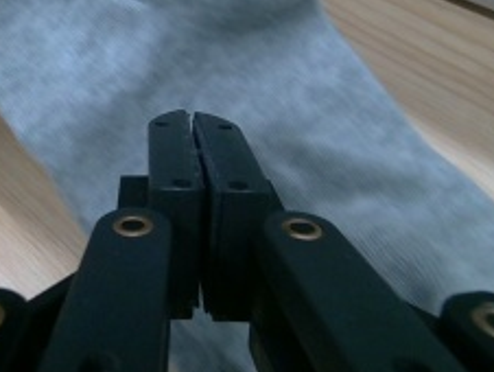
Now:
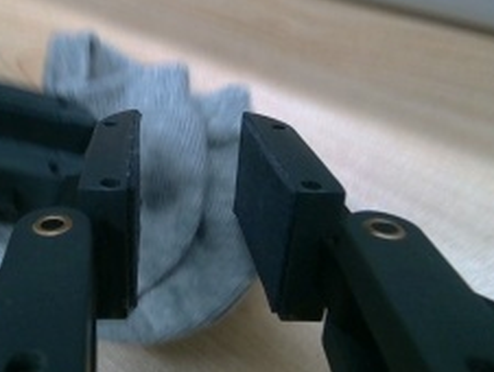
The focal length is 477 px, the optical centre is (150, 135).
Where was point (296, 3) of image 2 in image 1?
out of view
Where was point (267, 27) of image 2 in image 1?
[490, 83]
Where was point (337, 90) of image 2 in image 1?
out of view
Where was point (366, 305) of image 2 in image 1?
on the gripper
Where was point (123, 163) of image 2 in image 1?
on the gripper
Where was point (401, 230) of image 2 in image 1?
on the gripper
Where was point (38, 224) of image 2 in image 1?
on the gripper
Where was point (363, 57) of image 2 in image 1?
out of view
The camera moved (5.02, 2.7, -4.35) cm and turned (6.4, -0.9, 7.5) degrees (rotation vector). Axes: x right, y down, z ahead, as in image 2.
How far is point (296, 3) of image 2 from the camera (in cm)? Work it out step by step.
Match in image 1: out of view, so can't triangulate
Depth by eye ≈ 17.4 cm
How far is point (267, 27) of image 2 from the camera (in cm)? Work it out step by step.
Match in image 1: (490, 83)
Lens distortion: small
With the camera's turn undone = (490, 83) rotated by (-6.4, 0.9, -7.5) degrees = (491, 92)
Shift in x = 491 - 267 = 224 px
Pixels from centre = 491 - 150 = 341 px
Depth = (focal length · move right - pixels from centre · move ahead) / shift = (477 · 5.02 - 341 · (-4.35)) / 224 = (2394.54 - (-1483.35)) / 224 = 3877.89 / 224 = 17.3 cm
